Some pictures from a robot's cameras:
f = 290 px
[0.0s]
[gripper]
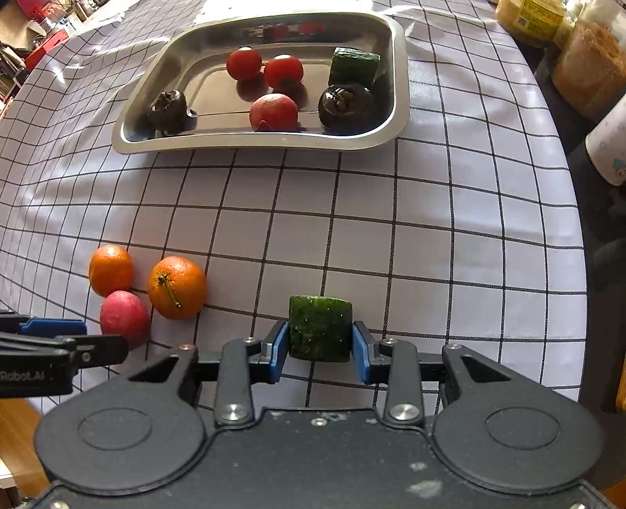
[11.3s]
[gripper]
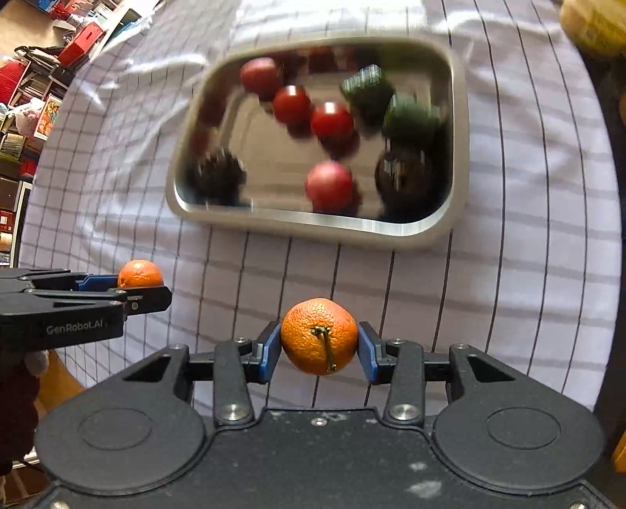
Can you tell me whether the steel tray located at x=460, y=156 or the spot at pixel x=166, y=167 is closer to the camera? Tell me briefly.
Should be the steel tray located at x=460, y=156.
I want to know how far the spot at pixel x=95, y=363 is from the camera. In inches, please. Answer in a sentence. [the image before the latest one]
That's 4.9 in.
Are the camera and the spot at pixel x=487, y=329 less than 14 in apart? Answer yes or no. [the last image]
Yes.
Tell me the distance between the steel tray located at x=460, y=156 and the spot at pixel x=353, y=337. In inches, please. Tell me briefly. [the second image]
Approximately 5.4 in.
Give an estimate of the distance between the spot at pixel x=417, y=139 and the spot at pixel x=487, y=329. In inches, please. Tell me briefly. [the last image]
Somewhere around 5.7 in.
